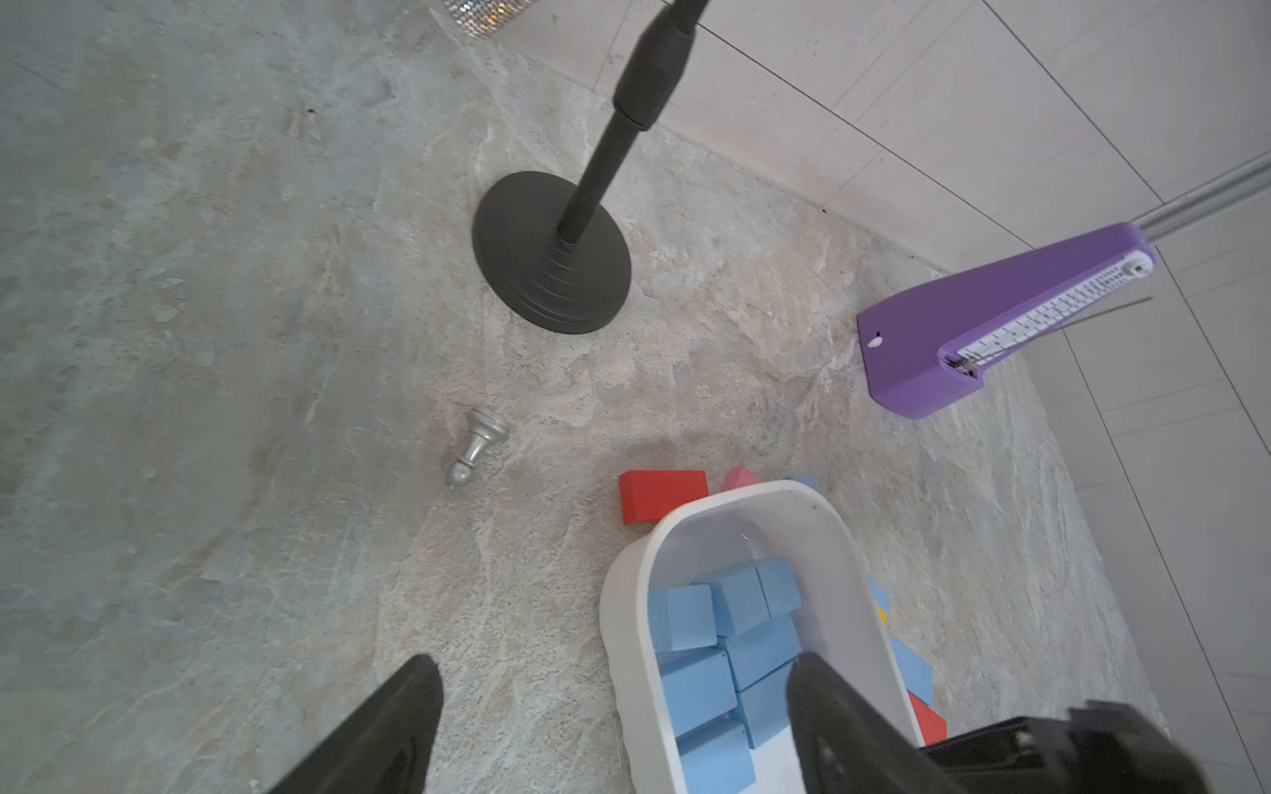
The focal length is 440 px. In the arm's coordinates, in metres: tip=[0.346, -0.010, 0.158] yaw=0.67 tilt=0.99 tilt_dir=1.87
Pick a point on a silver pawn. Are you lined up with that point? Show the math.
Silver pawn: pixel (478, 447)
Going straight down, the gripper lands at: (473, 650)
Offset right in the image ≈ -0.012 m
Offset up in the image ≈ 0.088 m
Image right, in the arm's axes = (cos(yaw), sin(yaw)) = (cos(0.67), sin(0.67)) = (0.784, 0.621)
Image up, in the arm's axes = (-sin(yaw), cos(yaw)) = (-0.621, 0.784)
Move = offset right · image right + offset up · image up = -0.012 · (0.784, 0.621) + 0.088 · (-0.621, 0.784) = (-0.064, 0.062) m
Goal = tip + move = (0.346, -0.010) + (-0.064, 0.062) = (0.282, 0.052) m
Distance to move = √((-0.064)² + 0.062²) = 0.089 m
Lined up (within 0.02 m)? 0.089 ≥ 0.02, so no
